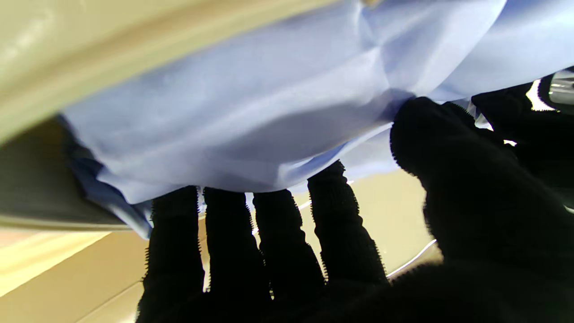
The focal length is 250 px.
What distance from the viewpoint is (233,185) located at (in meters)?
0.10

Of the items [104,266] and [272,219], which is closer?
[272,219]

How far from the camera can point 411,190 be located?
1.136ft

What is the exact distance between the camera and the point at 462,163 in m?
0.06

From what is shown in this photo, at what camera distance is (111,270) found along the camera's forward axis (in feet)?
0.83

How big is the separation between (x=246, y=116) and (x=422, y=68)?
6.7 cm

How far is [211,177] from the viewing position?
3.69 inches

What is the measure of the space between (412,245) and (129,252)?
0.34m

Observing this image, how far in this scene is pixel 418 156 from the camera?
7.2 cm

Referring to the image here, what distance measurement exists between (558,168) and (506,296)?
164mm

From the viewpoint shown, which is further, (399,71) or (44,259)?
(44,259)

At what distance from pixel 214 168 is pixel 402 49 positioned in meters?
0.08

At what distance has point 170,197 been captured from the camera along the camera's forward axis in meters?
0.10

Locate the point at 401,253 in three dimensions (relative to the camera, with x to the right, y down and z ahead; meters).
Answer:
(0.141, 0.116, 0.308)

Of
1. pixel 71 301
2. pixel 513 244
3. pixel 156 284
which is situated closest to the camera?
pixel 513 244

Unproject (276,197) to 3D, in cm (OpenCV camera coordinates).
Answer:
(-0.6, 1.6, 11.1)

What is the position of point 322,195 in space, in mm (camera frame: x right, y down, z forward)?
(15, 15, 109)

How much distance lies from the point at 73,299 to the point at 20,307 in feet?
0.16

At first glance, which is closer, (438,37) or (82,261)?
(438,37)

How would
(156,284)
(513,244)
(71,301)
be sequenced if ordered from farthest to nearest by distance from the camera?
(71,301), (156,284), (513,244)

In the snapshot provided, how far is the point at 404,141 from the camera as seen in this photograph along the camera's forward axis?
0.256 feet

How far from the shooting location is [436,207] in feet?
0.20

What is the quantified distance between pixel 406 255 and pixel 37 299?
1.321ft
